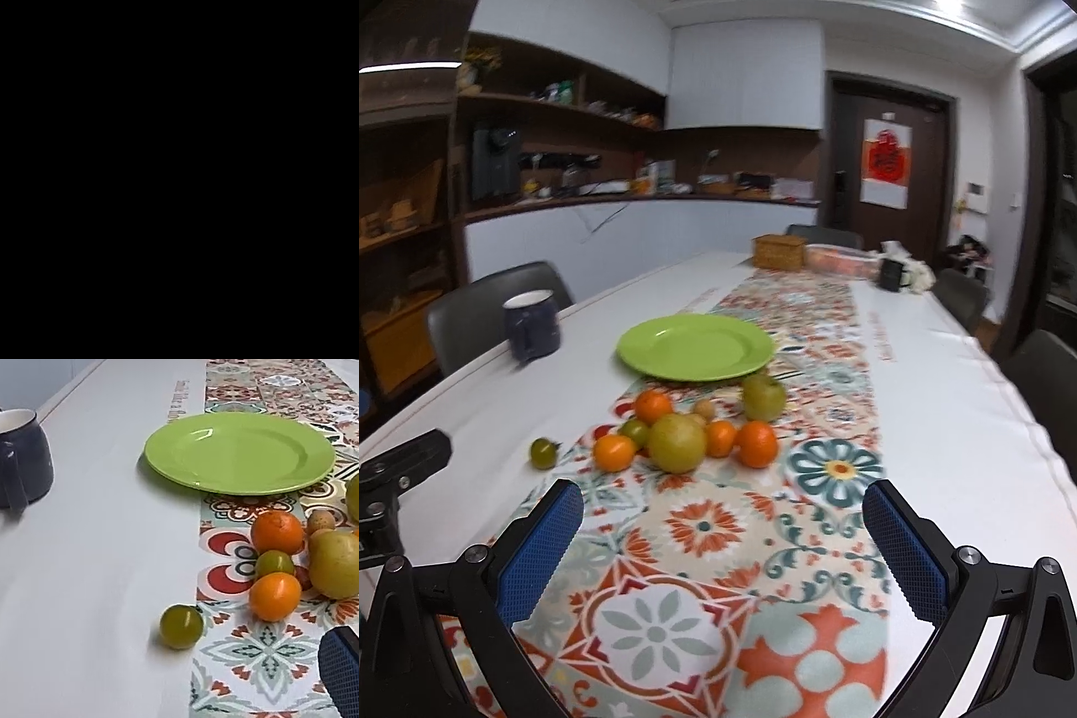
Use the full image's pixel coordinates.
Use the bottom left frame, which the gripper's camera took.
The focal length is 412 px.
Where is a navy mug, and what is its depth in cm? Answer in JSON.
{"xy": [7, 458], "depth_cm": 36.6}
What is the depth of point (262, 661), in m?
0.24
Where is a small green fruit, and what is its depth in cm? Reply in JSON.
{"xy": [180, 626], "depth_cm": 24.8}
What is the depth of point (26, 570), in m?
0.33
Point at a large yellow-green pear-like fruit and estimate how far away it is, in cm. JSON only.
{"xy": [340, 565], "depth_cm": 25.7}
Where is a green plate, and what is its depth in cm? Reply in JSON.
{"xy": [238, 453], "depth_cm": 47.7}
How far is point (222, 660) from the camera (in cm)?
24.6
